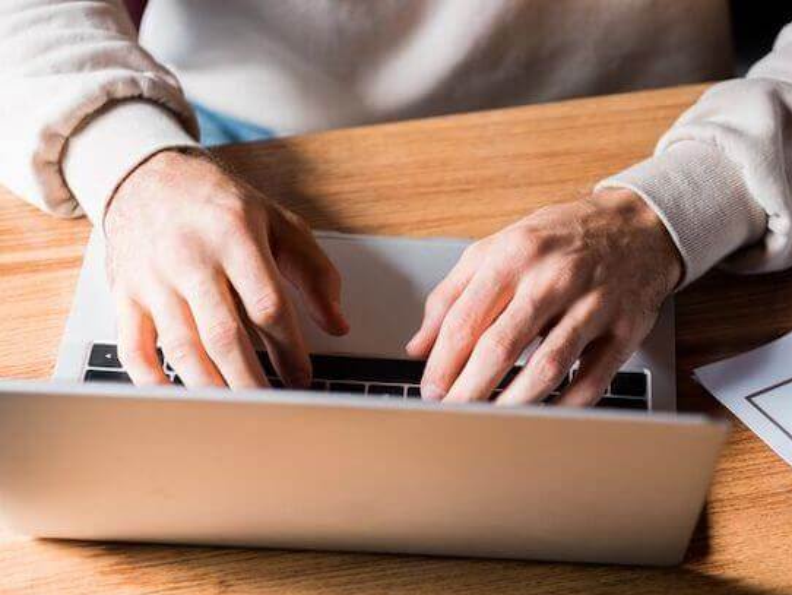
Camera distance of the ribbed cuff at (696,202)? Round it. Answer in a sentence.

The distance between the lens and the ribbed cuff at (696,202) is 82 cm.

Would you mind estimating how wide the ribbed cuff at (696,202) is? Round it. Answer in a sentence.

Side to side, the width of the ribbed cuff at (696,202) is about 7 cm.

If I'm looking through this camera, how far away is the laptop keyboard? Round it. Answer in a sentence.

The distance between the lens and the laptop keyboard is 78 cm.

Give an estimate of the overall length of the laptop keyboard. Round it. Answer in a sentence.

Lengthwise, the laptop keyboard comes in at around 27 cm.

